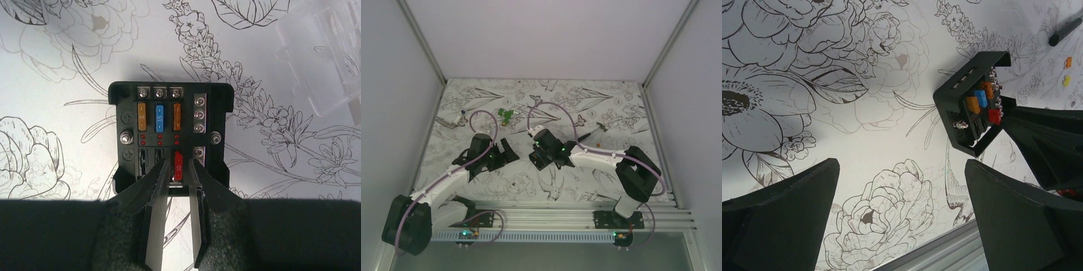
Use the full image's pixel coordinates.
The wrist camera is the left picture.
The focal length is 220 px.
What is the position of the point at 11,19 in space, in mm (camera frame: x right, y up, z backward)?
(-132, 90, -170)

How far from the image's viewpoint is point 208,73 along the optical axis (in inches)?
7.30

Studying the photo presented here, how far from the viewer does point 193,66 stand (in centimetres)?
18.3

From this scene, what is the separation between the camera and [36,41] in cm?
17.3

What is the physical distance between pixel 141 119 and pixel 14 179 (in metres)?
0.132

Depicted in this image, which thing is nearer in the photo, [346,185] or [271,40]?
[271,40]

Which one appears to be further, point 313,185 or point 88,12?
point 313,185

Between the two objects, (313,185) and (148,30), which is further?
(313,185)

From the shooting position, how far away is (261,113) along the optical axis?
19.4cm

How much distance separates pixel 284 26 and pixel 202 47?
0.070 metres

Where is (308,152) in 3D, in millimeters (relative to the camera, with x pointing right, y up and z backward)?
(117, -15, -204)

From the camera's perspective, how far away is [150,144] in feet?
0.552

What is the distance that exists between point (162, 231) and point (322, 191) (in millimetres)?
179

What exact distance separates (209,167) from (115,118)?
89 mm

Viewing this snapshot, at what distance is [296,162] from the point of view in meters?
0.205

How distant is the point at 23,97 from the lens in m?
0.181

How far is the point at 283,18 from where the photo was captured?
180 mm

